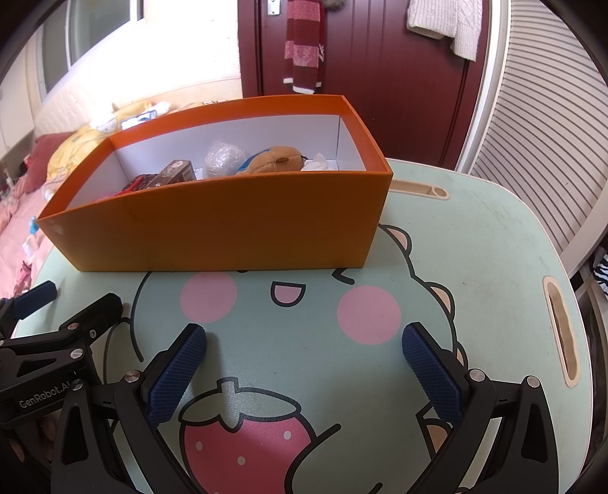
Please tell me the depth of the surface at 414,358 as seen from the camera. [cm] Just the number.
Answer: 9.2
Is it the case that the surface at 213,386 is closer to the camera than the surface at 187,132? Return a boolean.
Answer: True
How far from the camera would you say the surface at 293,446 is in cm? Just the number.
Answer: 7.8
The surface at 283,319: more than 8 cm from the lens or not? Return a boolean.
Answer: True
